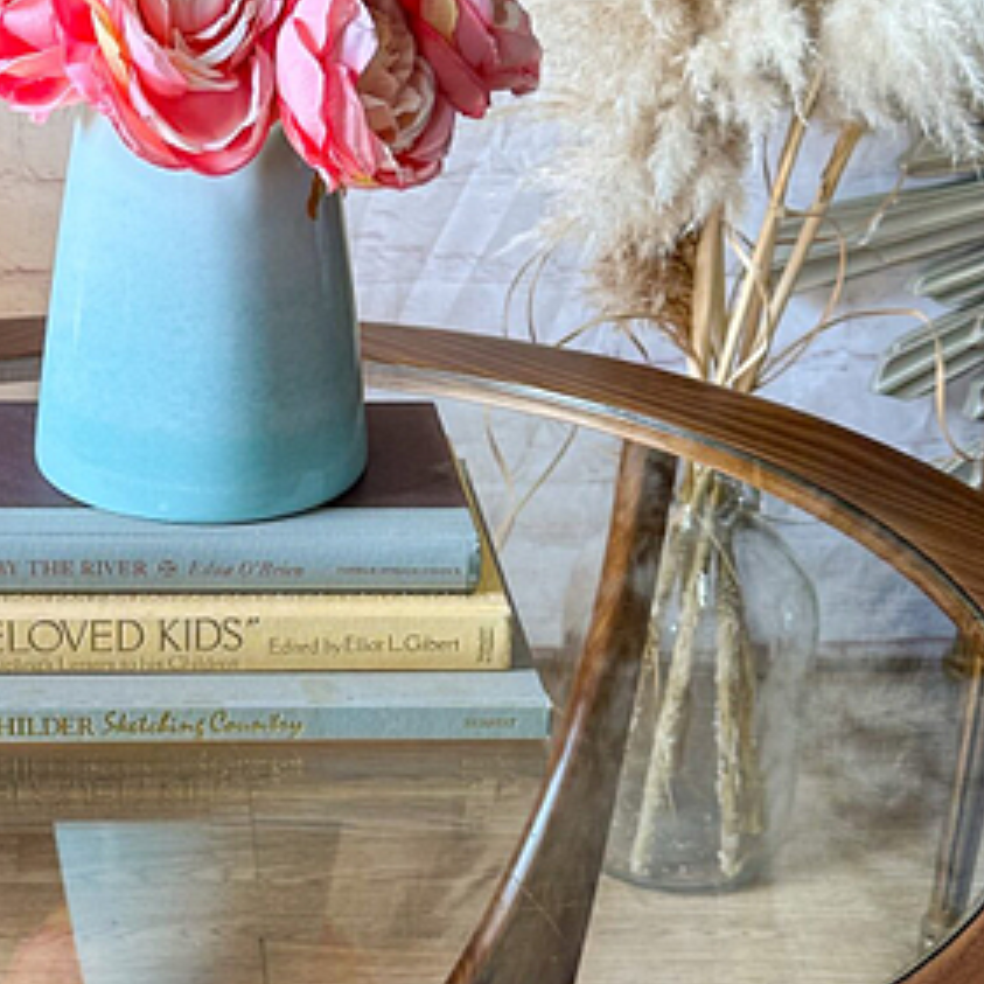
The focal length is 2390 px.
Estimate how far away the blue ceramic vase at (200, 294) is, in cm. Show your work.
Opposite edges: (272, 132), (272, 518)
Physical span ≈ 17.7 cm
Span in pixels = 518 − 132 = 386 px
Depth = focal length × physical span ÷ span in pixels = 2390 × 17.7 ÷ 386 = 109.6 cm
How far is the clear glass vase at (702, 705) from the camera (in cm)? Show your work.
Opposite edges: (747, 487), (673, 892)
Physical span ≈ 18.7 cm
Span in pixels = √((747 − 673)² + (892 − 487)²) = 412 px
Depth = focal length × physical span ÷ span in pixels = 2390 × 18.7 ÷ 412 = 108.5 cm
